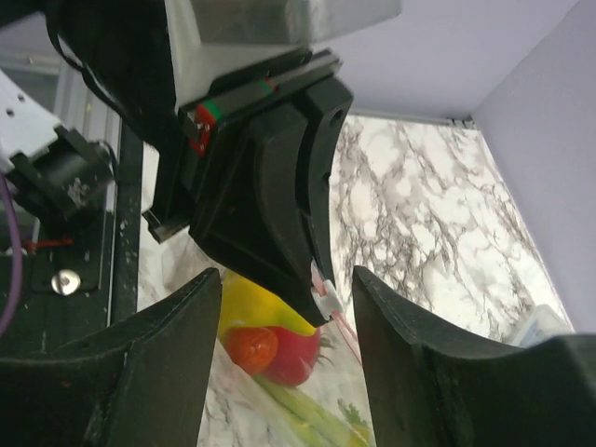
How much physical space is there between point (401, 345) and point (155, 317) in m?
0.060

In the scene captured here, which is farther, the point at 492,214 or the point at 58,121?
the point at 492,214

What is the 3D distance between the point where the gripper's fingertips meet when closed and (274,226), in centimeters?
2.0

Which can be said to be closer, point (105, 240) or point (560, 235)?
point (105, 240)

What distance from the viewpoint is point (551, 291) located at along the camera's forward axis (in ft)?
2.186

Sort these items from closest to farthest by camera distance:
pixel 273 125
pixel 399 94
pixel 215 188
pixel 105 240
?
1. pixel 273 125
2. pixel 215 188
3. pixel 105 240
4. pixel 399 94

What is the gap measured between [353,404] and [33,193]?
43.4cm

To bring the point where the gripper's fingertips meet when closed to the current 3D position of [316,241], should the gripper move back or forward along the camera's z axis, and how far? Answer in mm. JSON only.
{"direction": "forward", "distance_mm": 24}

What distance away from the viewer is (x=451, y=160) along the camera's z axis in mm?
747

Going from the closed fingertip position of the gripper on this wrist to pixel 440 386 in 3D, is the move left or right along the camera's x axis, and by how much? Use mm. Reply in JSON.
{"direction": "right", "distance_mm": 27}

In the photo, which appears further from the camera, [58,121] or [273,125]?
[58,121]

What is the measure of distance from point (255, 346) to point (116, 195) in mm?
358

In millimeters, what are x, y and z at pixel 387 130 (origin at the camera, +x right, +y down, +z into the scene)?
(175, -189, 730)

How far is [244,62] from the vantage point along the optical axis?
122 mm

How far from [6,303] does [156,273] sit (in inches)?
6.26

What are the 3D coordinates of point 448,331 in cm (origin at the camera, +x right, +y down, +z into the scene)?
(3.3, 2.3, 8.1)

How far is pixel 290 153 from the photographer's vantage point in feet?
0.434

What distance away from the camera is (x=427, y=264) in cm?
60.8

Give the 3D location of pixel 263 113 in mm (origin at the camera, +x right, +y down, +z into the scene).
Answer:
(-12, -37, 122)

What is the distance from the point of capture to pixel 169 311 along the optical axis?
0.096 m

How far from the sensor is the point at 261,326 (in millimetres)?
262

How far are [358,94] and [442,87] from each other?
18.4cm

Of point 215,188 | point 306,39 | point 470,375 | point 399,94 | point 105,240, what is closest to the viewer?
point 470,375

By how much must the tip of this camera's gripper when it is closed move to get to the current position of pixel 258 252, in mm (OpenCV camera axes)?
(-14, -6, 29)

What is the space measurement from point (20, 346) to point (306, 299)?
37.8 cm

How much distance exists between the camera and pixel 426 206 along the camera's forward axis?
2.190 ft

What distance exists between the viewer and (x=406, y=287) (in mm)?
575
